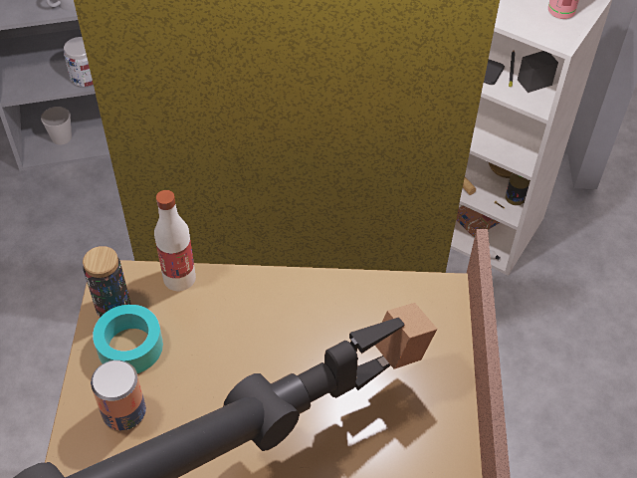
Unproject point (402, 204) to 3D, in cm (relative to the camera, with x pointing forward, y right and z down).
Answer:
(202.5, 18.0, -7.3)

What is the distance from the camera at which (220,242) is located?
215.5 cm

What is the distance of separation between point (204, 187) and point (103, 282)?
0.464 meters

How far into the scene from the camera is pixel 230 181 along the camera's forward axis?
1.989m

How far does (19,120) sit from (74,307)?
718mm

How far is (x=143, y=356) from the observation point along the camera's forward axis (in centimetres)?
160.3

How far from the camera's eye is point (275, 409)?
1.396 meters

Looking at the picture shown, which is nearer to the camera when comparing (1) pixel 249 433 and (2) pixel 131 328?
(1) pixel 249 433

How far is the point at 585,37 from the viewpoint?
6.681 feet

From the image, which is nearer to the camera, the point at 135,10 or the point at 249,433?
the point at 249,433

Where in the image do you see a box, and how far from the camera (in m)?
(407, 337), 1.482 m

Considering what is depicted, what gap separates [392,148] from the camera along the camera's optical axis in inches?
74.46

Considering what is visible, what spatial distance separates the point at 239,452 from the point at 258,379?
17.9 cm

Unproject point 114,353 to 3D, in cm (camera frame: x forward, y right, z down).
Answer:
(160.2, -34.4, 19.3)

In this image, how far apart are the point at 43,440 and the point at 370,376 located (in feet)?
3.590

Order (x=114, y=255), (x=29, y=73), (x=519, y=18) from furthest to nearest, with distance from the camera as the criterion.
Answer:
1. (x=29, y=73)
2. (x=519, y=18)
3. (x=114, y=255)

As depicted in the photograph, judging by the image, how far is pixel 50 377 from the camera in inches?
94.28

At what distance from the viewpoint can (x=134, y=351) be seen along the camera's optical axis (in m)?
1.604
